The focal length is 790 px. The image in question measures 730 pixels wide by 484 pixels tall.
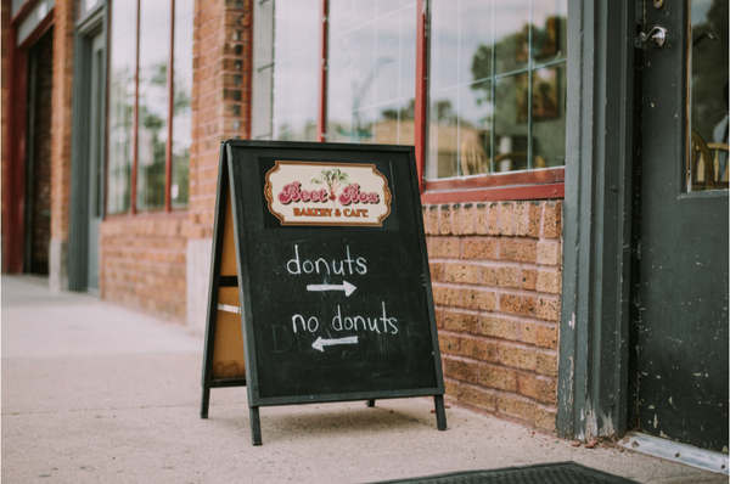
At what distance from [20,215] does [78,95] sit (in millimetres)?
5672

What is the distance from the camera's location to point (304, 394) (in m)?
3.15

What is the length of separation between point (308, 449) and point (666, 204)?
5.54ft

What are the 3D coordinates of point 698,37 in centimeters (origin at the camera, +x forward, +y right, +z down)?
(303, 129, -79)

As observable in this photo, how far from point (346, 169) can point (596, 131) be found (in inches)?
41.7

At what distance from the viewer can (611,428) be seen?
3135mm

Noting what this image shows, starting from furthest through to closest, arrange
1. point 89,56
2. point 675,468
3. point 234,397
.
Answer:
point 89,56 → point 234,397 → point 675,468

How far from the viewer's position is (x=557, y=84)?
372 centimetres

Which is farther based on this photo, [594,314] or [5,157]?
[5,157]

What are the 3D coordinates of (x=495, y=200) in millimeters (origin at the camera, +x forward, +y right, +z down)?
(3664, 610, -196)

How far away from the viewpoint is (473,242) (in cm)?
375

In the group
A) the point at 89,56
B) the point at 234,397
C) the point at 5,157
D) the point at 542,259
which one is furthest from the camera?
the point at 5,157

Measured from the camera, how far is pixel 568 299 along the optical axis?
3.19 metres

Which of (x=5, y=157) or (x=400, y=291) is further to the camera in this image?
(x=5, y=157)

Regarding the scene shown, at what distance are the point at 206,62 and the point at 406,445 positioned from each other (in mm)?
4381

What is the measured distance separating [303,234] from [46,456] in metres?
1.30

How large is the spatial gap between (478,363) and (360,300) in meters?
0.77

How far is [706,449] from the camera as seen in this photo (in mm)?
2867

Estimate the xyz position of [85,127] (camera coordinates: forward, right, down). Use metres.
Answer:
(10.62, -3.77, -1.55)

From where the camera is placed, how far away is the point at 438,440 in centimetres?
322

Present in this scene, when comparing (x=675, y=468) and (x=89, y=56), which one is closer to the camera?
(x=675, y=468)

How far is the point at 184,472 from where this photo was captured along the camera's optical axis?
275 centimetres

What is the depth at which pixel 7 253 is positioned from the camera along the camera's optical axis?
15.3 m
